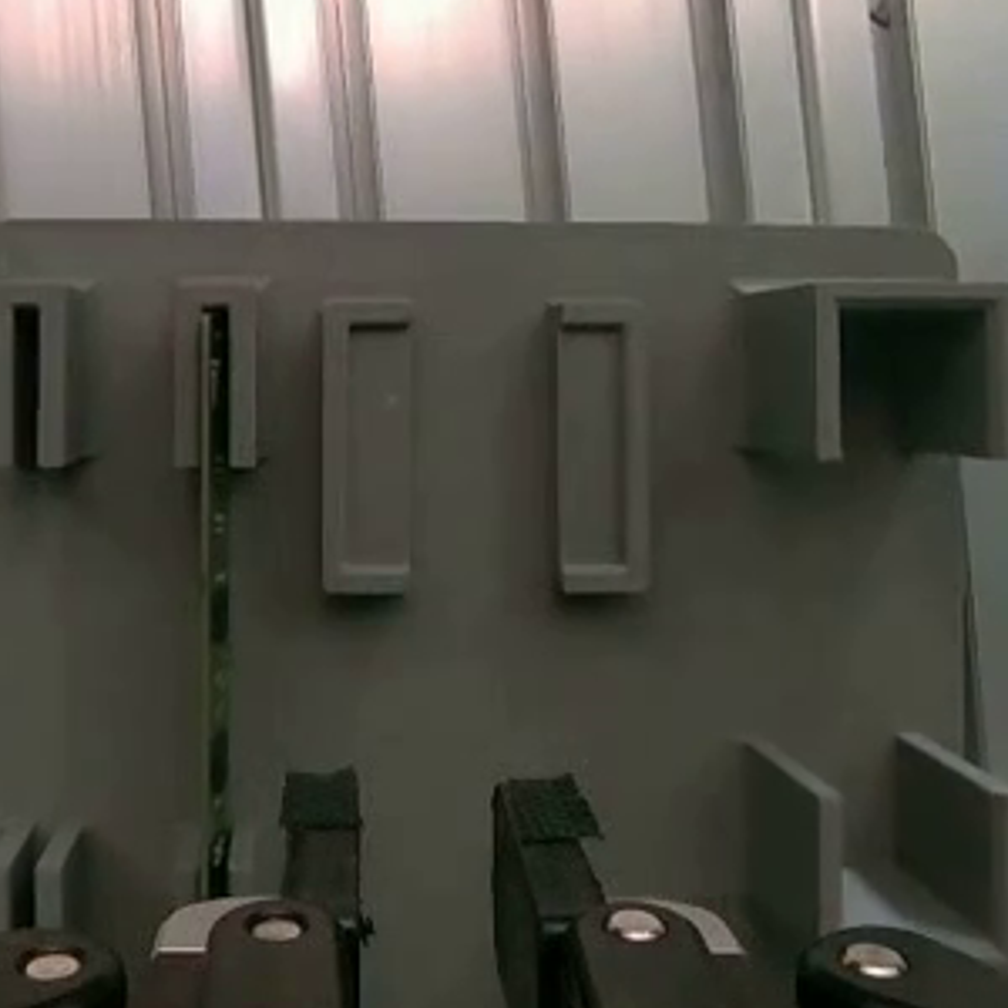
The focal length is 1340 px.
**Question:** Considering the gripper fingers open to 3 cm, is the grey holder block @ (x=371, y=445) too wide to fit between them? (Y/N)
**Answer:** N

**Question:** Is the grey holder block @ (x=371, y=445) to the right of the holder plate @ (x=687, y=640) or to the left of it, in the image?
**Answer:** left

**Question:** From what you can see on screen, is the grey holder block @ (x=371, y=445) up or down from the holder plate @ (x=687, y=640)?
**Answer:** up

